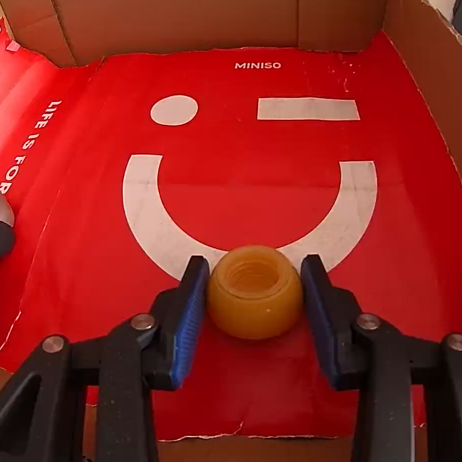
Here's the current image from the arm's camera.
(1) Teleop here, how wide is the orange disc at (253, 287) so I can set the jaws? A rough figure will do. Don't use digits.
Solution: thirty-two millimetres
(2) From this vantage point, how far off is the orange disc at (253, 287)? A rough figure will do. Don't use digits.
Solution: one hundred millimetres
